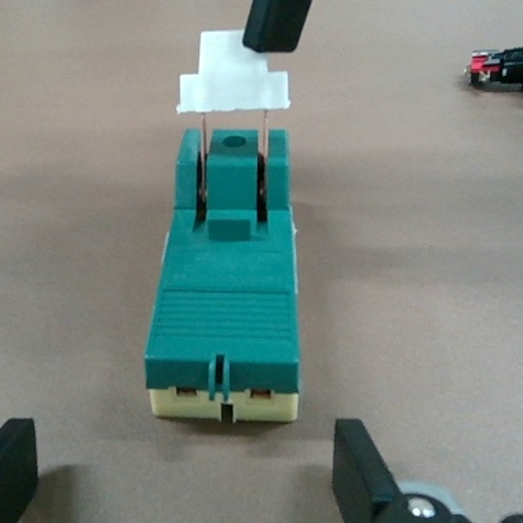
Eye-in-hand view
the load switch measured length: 5.6 inches
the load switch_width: 1.7 inches
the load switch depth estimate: 6.6 inches
